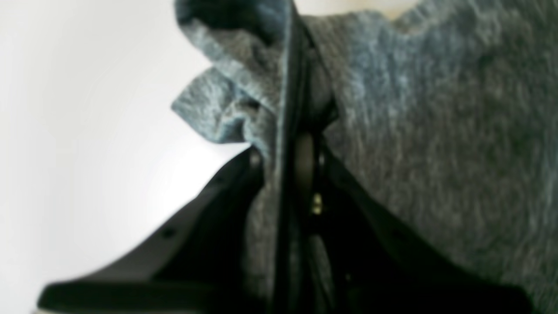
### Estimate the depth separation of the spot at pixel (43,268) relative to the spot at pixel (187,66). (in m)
Approx. 0.033 metres.

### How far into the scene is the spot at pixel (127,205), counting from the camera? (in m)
Approx. 0.137 metres.

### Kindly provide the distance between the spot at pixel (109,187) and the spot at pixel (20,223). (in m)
Approx. 0.079 metres.

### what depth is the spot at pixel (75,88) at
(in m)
Approx. 0.134 metres.

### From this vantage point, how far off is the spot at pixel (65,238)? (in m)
Approx. 0.150 metres.

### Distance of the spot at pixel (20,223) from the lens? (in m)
Approx. 0.154 metres.

